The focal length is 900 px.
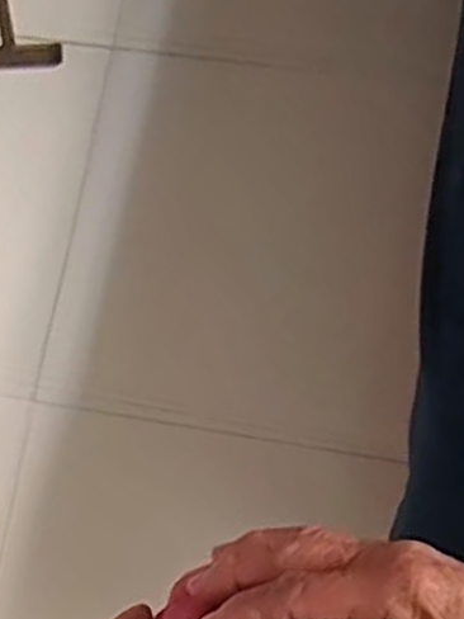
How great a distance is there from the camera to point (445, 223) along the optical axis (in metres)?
1.03

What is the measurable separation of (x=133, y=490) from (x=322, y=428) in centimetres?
29.6

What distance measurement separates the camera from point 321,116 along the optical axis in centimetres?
136.5

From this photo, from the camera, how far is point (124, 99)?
4.753ft

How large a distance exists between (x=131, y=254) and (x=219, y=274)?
0.461 feet

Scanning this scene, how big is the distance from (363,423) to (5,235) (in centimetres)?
63.6

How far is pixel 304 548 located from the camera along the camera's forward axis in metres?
0.40

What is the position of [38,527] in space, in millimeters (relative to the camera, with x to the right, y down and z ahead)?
(-284, 321, 1294)

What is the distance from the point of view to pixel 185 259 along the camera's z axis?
4.553ft

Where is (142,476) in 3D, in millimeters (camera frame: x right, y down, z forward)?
(-134, 250, 1333)

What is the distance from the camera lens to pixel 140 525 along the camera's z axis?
4.369 feet

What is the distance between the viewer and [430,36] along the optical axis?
1374 mm

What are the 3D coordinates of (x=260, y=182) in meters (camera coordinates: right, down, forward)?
(0.042, -0.192, 1.382)

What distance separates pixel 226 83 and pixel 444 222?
526mm

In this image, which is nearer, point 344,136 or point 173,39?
point 344,136

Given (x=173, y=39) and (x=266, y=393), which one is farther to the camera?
(x=173, y=39)

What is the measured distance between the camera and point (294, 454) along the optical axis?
1.32 m

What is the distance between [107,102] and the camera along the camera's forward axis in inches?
57.44

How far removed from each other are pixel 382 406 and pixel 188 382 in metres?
0.29

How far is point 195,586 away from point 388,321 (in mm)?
966
